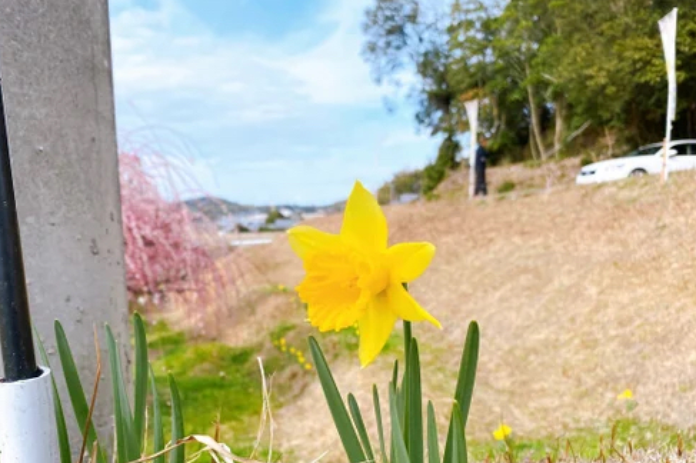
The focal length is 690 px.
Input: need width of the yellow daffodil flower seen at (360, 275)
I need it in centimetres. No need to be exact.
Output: 9 centimetres
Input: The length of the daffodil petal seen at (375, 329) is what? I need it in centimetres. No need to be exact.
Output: 4 centimetres
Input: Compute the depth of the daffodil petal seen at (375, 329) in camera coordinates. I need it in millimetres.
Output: 374 millimetres
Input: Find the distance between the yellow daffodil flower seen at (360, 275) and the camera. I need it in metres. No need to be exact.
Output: 0.36 metres
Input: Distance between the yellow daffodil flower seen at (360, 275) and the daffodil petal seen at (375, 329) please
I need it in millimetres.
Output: 32 millimetres
